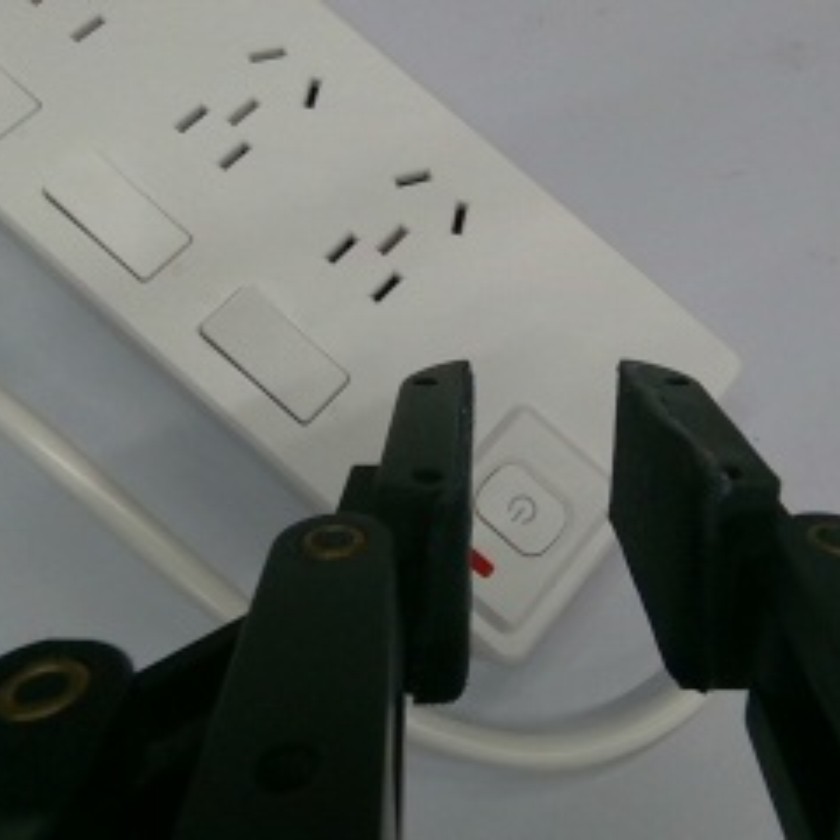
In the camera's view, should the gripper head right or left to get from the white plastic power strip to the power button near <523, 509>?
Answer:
Right
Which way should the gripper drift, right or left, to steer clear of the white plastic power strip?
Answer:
Right
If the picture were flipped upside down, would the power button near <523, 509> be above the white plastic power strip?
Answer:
Yes
